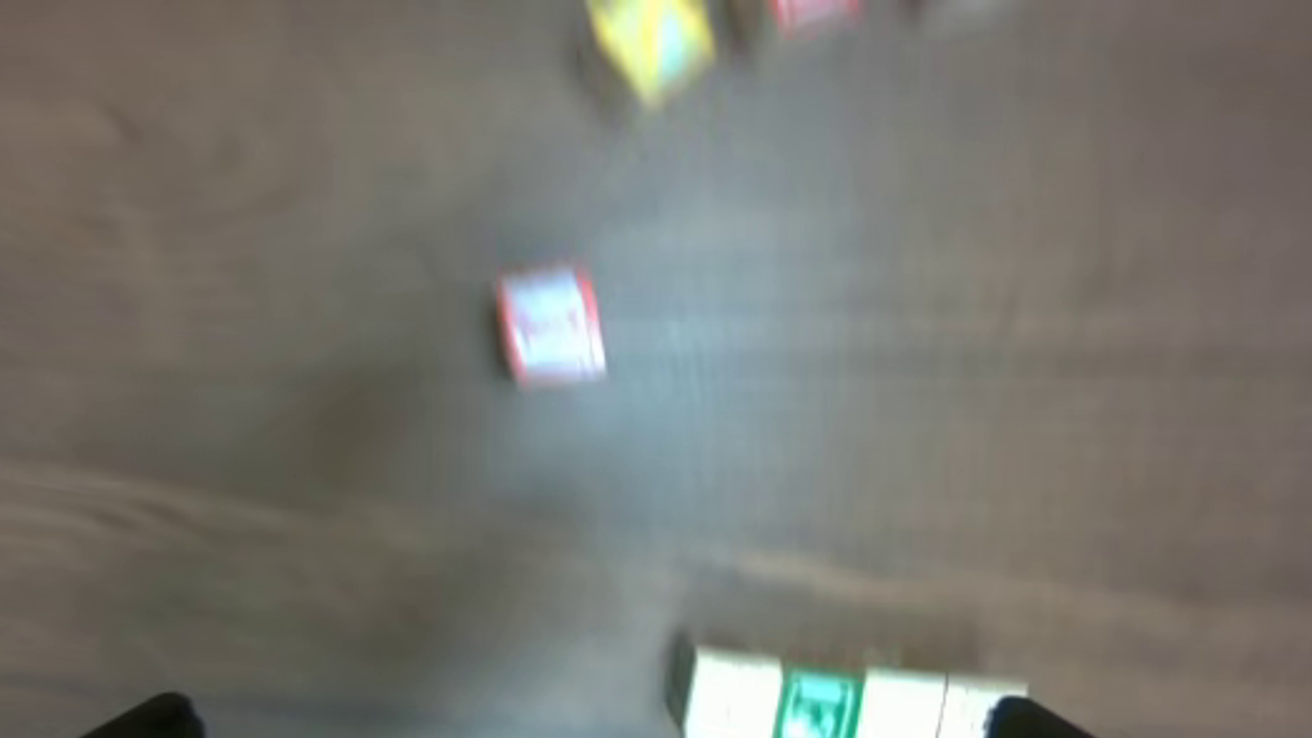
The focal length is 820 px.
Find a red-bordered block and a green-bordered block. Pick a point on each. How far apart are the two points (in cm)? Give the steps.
Red-bordered block: pixel (545, 297), depth ~ 25.8 cm
Green-bordered block: pixel (819, 711), depth ~ 28.0 cm
Offset in the image plane ~ 16.6 cm
Depth offset = 28.0 - 25.8 = 2.2 cm
Total distance = sqrt(offset in the image plane**2 + depth offset**2) = sqrt(16.6**2 + 2.2**2) = 16.7 cm
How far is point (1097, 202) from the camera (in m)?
0.31
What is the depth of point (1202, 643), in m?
0.33
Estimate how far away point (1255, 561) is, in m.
0.33
